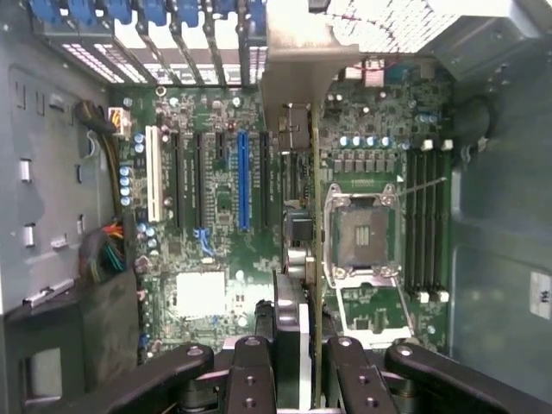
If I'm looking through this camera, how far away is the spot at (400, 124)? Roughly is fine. roughly 33 cm
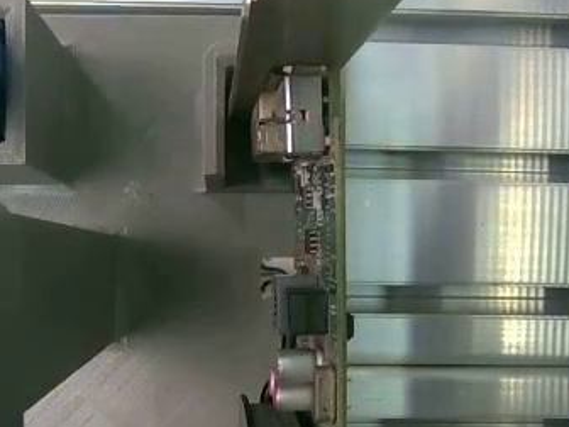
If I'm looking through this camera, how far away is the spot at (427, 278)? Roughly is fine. roughly 20 cm
